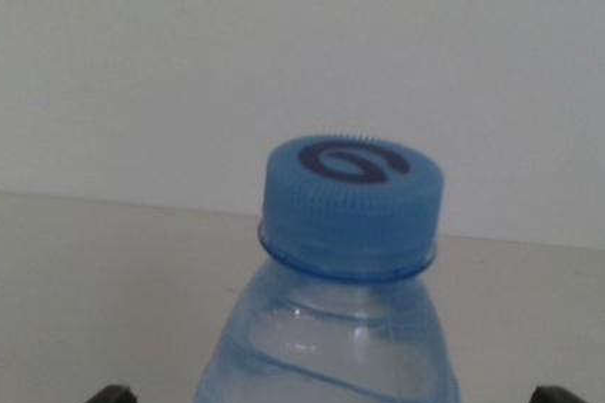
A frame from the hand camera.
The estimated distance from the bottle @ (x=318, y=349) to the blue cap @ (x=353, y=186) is 13.8 cm.
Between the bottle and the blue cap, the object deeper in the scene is the blue cap.
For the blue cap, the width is 11.8 cm.
